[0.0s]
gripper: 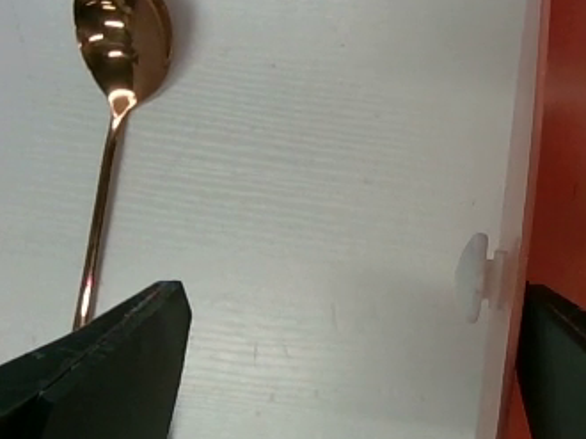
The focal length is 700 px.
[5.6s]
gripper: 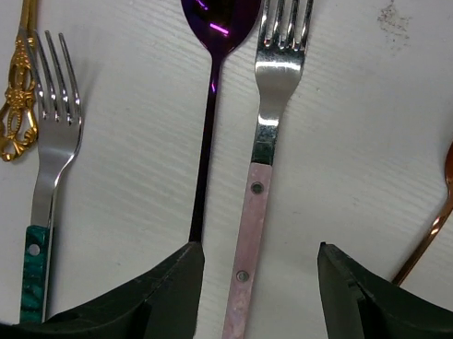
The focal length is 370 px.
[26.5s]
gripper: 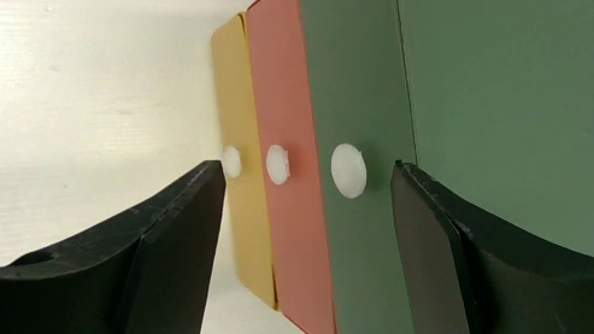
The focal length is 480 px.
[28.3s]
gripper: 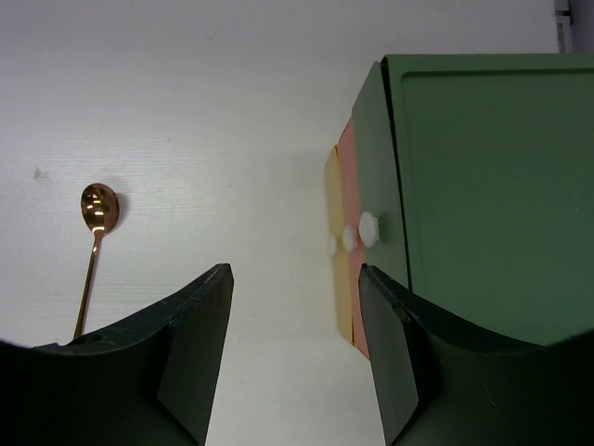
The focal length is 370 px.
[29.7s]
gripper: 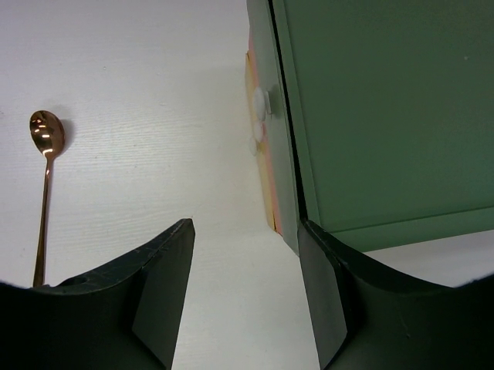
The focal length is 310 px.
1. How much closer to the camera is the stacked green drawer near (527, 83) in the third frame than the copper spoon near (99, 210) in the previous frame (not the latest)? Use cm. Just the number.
16.6
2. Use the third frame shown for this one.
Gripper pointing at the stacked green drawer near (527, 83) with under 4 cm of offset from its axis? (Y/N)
N
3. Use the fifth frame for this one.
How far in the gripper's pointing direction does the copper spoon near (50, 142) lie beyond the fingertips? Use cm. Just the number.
17.7
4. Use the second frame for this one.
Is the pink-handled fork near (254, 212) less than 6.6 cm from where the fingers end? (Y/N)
Y
